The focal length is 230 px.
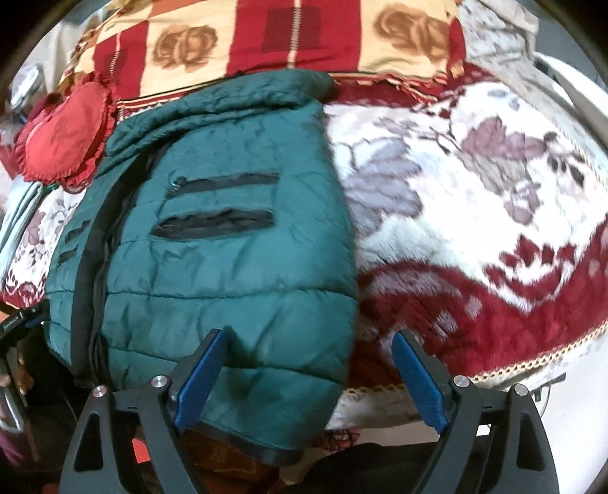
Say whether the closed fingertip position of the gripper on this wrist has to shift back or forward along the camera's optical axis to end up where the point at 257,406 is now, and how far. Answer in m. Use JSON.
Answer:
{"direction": "back", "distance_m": 0.036}

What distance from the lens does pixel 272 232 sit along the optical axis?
14.2 cm

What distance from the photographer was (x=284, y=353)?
4.01 inches

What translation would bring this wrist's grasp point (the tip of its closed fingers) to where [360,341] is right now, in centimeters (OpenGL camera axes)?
(3.3, -0.9, -1.1)

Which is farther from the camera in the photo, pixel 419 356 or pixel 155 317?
pixel 155 317

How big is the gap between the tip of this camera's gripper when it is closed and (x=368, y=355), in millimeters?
42

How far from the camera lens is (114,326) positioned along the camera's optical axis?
142 mm

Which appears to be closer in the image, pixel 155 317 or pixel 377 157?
pixel 155 317

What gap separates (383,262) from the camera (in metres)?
0.16

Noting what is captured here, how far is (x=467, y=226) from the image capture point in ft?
0.54

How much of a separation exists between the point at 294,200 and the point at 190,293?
9.2cm

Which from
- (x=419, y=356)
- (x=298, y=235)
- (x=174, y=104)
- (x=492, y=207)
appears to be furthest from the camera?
(x=174, y=104)

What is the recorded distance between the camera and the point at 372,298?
149mm

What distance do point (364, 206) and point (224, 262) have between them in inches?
4.57

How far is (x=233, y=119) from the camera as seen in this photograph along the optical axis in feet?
0.85

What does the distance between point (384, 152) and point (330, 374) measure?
8.52 inches

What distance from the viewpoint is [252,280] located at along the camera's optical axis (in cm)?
12.8

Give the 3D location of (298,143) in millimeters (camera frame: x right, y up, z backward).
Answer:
(-7, 112, -189)

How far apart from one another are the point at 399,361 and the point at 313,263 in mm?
66

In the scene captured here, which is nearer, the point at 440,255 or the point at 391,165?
the point at 440,255

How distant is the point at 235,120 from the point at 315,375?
30.5 cm

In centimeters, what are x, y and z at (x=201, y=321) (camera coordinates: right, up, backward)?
(-6.4, -3.2, -13.0)

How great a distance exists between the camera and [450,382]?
0.218ft

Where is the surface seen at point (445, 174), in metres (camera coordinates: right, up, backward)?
(0.143, 0.097, -0.197)

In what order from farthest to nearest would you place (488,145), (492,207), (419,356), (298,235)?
(488,145), (492,207), (298,235), (419,356)

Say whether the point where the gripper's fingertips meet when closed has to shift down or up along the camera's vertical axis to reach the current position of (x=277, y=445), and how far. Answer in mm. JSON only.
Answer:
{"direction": "down", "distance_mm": 42}

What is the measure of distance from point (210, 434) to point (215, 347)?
0.06m
